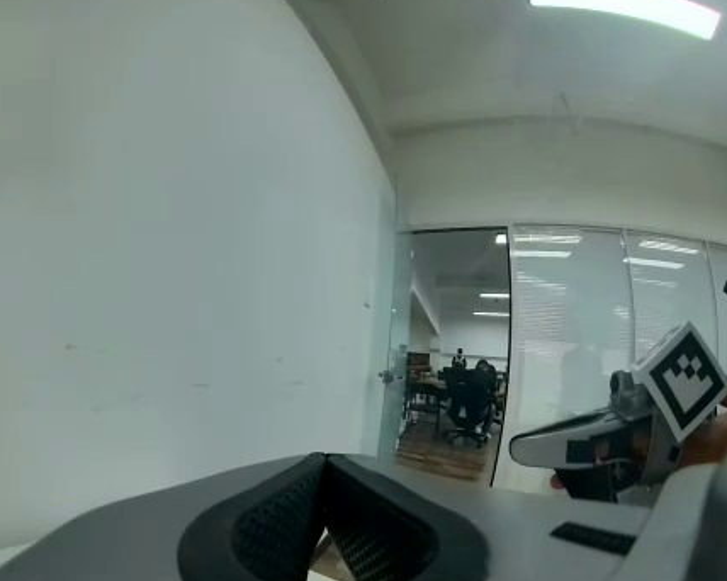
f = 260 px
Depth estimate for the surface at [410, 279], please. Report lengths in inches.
94.8
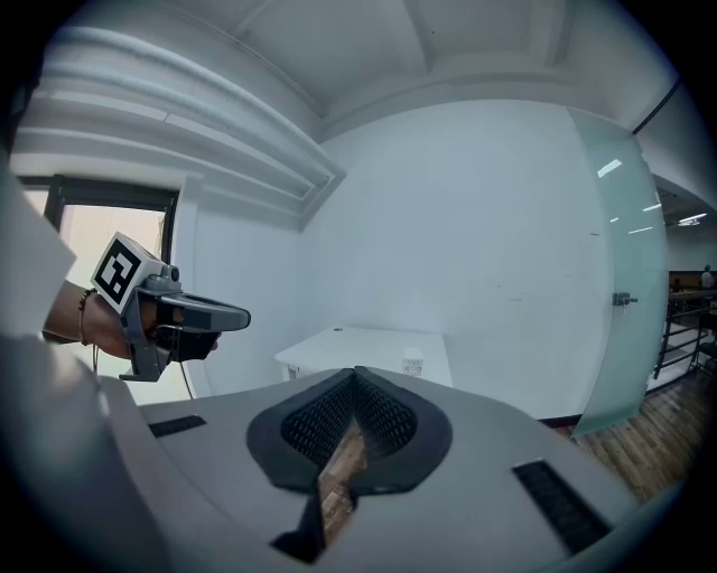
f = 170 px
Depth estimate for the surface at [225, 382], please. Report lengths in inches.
37.0
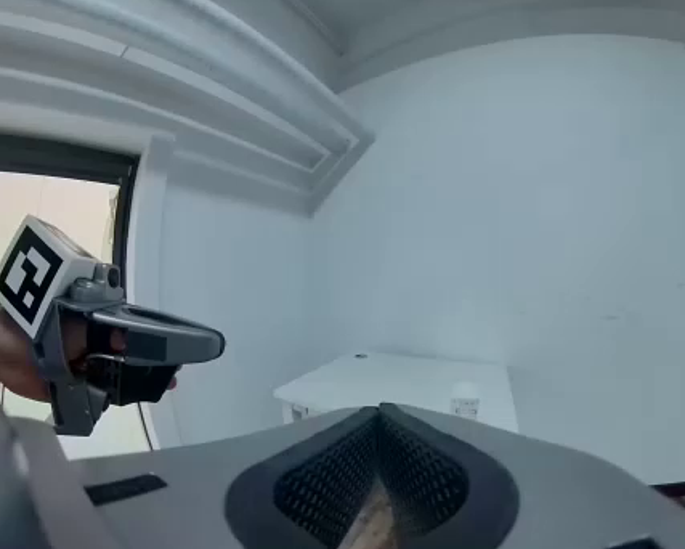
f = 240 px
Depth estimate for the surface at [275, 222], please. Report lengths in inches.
60.6
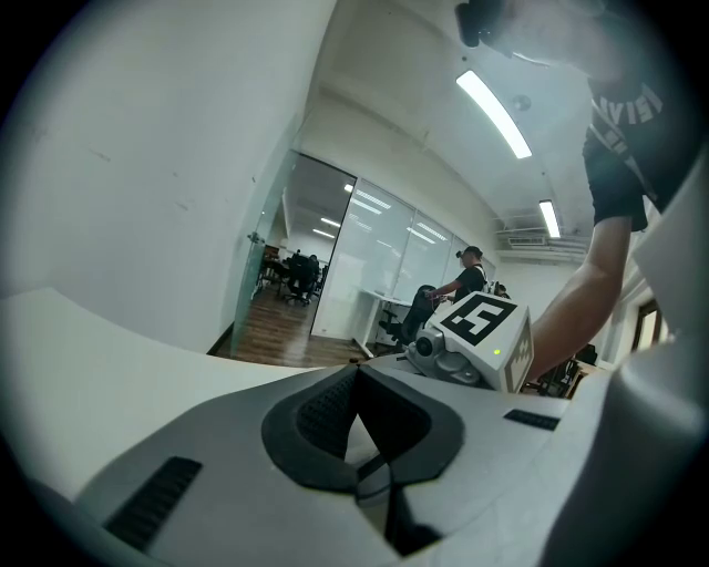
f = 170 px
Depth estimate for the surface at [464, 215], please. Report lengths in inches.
121.7
